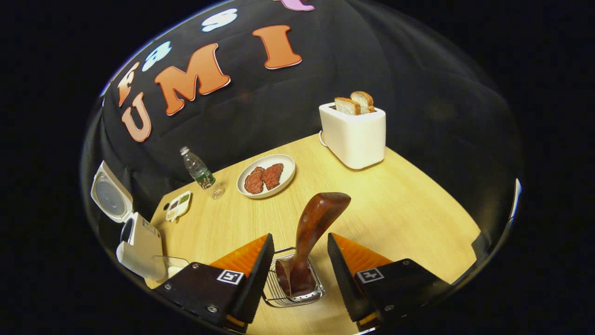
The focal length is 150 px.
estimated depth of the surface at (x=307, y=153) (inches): 21.0
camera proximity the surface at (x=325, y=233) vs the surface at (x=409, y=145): surface at (x=325, y=233)
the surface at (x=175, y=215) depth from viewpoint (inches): 16.4
